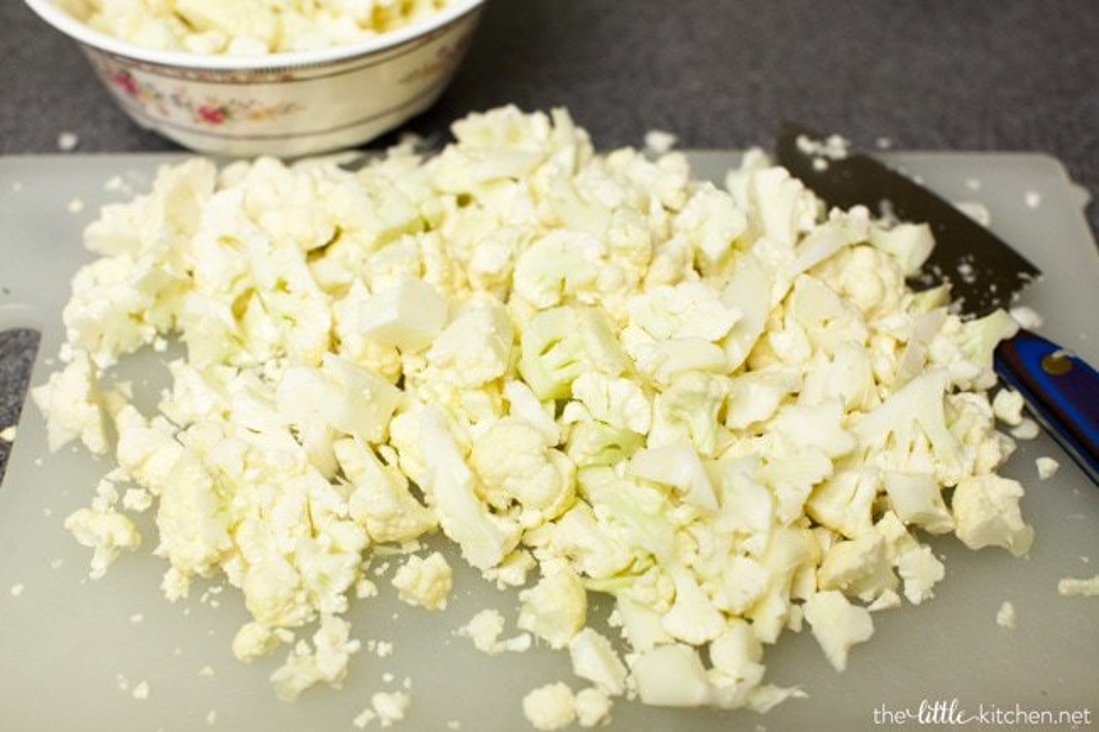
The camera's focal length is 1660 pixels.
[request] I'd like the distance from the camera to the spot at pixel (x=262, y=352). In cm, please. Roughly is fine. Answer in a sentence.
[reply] The spot at pixel (x=262, y=352) appears at a camera distance of 58 cm.
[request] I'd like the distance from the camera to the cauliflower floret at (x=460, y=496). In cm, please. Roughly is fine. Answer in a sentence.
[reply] The cauliflower floret at (x=460, y=496) appears at a camera distance of 53 cm.
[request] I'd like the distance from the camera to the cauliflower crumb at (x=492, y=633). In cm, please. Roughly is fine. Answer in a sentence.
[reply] The cauliflower crumb at (x=492, y=633) appears at a camera distance of 52 cm.
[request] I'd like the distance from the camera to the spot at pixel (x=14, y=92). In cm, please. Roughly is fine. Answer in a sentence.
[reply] The spot at pixel (x=14, y=92) appears at a camera distance of 74 cm.
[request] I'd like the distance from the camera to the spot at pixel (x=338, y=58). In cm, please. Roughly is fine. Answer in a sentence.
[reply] The spot at pixel (x=338, y=58) appears at a camera distance of 60 cm.
